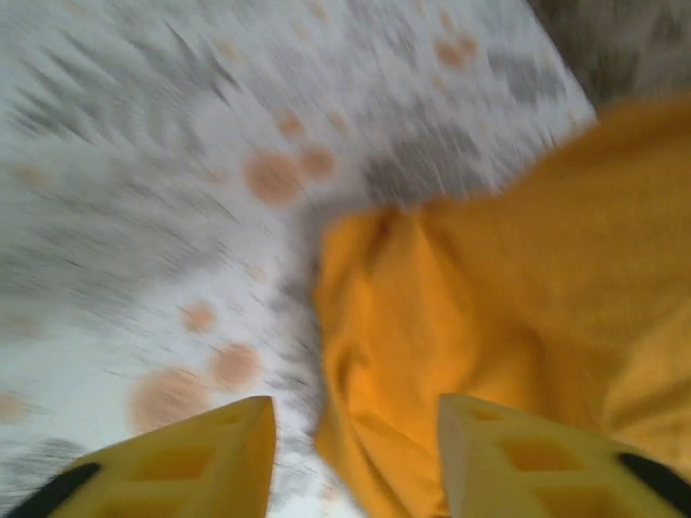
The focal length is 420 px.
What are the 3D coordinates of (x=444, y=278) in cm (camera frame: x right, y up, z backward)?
(5.7, -1.2, -25.2)

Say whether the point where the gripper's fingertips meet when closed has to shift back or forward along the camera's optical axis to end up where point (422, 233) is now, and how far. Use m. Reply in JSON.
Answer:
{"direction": "forward", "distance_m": 0.157}

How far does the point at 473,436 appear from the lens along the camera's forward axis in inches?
2.78

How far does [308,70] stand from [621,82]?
46.7 cm

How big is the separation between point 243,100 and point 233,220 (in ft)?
0.351

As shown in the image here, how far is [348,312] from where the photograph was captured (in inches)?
10.14

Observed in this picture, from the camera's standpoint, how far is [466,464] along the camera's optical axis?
0.074 meters

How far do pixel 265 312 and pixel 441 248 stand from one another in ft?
0.404

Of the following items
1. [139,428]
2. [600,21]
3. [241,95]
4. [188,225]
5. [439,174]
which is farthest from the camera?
[600,21]

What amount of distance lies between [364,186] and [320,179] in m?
0.040

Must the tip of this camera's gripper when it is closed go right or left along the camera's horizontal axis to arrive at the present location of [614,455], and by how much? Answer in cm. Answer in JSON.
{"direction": "right", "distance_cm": 3.9}

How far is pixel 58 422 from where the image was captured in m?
0.218

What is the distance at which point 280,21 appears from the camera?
383mm

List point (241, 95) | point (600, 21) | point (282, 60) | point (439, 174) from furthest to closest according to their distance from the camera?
point (600, 21) > point (439, 174) > point (282, 60) > point (241, 95)

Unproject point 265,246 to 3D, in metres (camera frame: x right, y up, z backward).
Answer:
(-0.060, 0.009, -0.300)

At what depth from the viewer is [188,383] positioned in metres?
0.249

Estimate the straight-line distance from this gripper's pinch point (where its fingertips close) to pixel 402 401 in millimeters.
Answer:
176

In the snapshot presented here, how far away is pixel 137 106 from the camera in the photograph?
0.974 ft

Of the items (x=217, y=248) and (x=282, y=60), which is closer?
(x=217, y=248)

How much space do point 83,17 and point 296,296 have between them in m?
0.256

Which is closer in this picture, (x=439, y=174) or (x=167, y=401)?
(x=167, y=401)

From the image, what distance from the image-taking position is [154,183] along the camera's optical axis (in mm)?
283

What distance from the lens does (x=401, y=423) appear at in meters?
0.260

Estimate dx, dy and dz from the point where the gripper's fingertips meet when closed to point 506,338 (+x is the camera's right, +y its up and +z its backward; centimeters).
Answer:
(9.1, -1.2, -15.3)

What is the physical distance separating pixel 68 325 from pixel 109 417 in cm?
5.6

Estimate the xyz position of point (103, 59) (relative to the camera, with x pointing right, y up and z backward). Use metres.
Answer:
(-0.177, 0.143, -0.299)

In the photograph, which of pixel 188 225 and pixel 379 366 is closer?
pixel 379 366
